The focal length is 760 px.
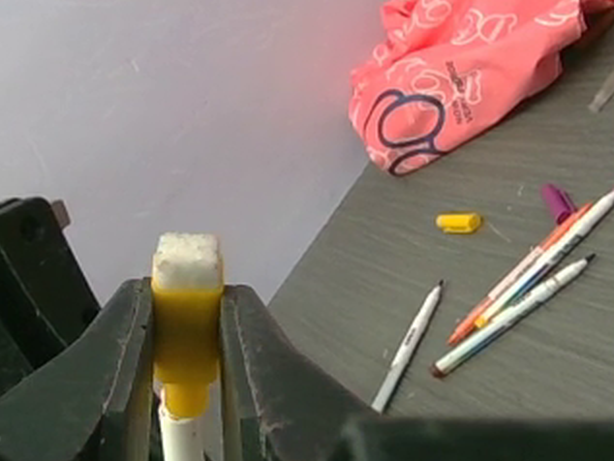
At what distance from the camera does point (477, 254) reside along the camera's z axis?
612mm

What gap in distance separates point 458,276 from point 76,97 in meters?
0.415

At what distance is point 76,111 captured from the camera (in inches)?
29.78

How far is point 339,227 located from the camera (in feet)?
2.624

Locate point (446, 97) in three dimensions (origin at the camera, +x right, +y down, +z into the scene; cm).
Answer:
(12.2, -11.9, 70.1)

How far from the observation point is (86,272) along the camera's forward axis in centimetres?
78.4

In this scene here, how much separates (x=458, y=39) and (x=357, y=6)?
195 mm

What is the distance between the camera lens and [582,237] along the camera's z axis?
53.9 centimetres

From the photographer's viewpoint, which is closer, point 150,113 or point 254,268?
point 150,113

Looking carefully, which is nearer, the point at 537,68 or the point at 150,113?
the point at 537,68

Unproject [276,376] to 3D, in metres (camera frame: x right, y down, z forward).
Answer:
(-0.004, 0.018, 0.096)

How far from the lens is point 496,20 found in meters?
0.692

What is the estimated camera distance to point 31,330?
0.205m

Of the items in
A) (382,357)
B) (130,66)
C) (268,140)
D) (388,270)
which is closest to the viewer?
(382,357)

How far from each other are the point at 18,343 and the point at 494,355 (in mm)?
389

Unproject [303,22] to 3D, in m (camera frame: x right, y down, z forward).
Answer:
(-0.006, -0.232, 0.849)

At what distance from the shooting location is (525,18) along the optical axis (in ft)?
2.230

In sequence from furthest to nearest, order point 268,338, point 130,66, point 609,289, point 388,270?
point 130,66
point 388,270
point 609,289
point 268,338

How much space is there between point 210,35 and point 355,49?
6.90 inches

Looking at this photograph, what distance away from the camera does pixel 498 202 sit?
630mm

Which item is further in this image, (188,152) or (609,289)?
(188,152)

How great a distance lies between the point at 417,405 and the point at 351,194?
0.312 metres

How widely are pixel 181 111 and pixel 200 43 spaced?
0.247 feet
